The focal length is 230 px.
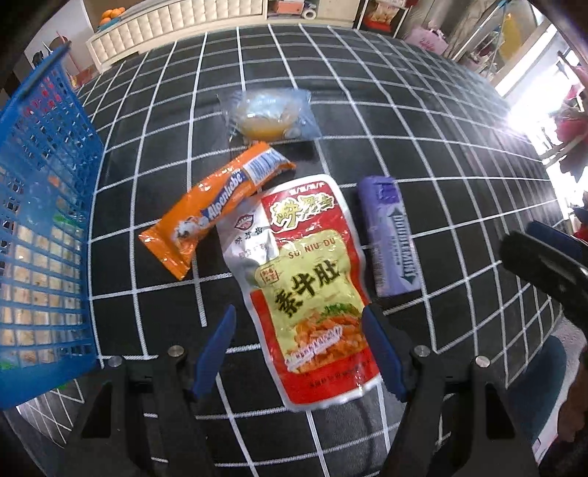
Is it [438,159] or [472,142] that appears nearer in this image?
[438,159]

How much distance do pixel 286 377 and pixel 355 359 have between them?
4.2 cm

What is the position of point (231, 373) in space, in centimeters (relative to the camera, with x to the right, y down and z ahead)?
(-4.1, 7.8, 11.9)

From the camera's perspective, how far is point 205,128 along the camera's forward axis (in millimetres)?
159

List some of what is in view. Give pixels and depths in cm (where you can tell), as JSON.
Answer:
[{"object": "blue plastic basket", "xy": [40, 206]}, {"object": "orange Alpenliebe packet", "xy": [217, 209], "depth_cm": 11.8}, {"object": "yellow pastry", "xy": [268, 114], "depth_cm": 14.5}, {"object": "purple Doublemint gum pack", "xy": [393, 239], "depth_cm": 12.8}]

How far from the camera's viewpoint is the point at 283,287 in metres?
0.12

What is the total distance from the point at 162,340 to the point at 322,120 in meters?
0.21

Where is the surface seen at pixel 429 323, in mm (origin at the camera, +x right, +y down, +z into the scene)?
(97, 57, 138)

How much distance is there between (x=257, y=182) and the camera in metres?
0.13

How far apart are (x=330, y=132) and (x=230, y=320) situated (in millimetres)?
159

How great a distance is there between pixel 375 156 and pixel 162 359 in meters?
0.19

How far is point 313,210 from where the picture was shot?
13.6 centimetres

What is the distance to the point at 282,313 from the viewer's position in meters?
0.12

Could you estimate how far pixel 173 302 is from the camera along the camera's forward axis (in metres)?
0.12

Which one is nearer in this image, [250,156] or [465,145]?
[250,156]

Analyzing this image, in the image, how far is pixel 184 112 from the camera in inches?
6.41

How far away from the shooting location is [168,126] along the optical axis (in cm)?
15.7

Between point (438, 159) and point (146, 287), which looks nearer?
point (146, 287)
